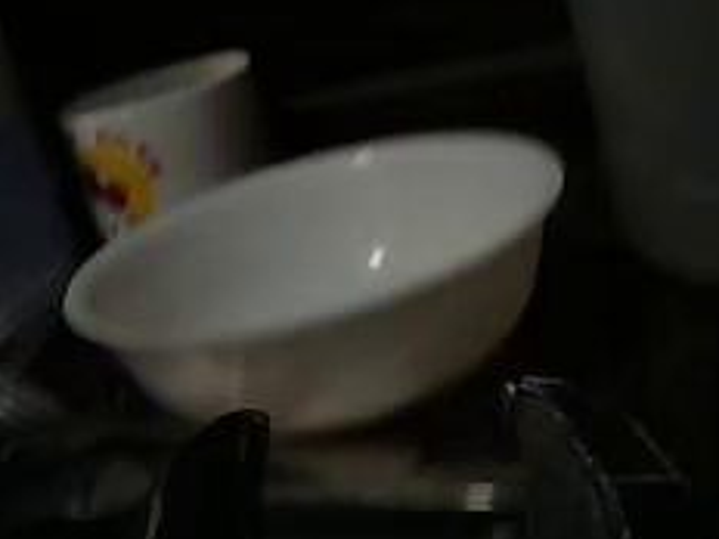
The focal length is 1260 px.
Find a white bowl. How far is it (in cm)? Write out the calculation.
Pixel: (289, 323)
Edge pixels: (113, 349), (538, 236)
Size in the image = sqrt((538 - 113)**2 + (349 - 236)**2) = 440 px
Real size ~ 12.7 cm
Depth = focal length * real size / size in the image = 1260 * 12.7 / 440 = 36.4 cm
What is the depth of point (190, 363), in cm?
35.5
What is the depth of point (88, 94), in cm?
59.3
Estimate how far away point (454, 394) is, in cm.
36.4
